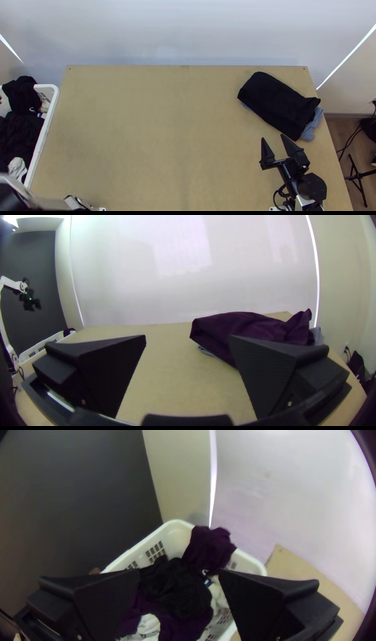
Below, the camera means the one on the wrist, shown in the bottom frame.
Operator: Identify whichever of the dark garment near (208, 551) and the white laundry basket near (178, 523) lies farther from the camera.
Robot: The more distant is the white laundry basket.
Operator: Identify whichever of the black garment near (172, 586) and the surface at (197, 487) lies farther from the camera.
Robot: The more distant is the surface at (197, 487).
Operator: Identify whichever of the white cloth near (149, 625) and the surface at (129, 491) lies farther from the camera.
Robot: The more distant is the surface at (129, 491).
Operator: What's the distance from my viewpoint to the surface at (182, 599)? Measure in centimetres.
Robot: It's 42cm away.
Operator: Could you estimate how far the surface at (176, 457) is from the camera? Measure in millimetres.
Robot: Roughly 681mm from the viewpoint.
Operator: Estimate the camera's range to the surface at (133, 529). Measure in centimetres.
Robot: It's roughly 108cm from the lens.
